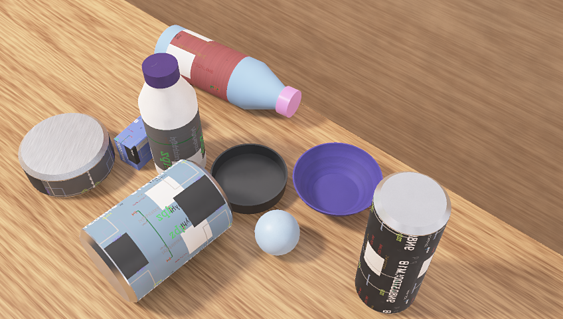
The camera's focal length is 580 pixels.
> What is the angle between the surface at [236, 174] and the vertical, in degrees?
90
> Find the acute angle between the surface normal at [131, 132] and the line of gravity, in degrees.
0
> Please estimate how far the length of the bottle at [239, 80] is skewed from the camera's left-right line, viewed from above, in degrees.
32
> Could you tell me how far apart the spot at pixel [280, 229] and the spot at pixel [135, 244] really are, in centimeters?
12.1
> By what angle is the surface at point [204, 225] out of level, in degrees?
65
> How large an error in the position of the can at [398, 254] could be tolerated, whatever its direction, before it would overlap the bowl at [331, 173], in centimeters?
3.4
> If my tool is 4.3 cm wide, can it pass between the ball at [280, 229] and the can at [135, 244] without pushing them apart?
No
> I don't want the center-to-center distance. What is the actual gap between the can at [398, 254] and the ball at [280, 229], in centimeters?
5.6
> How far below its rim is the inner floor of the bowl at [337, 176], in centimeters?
2.5
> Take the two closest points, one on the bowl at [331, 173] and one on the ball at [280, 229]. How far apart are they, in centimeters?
1.7
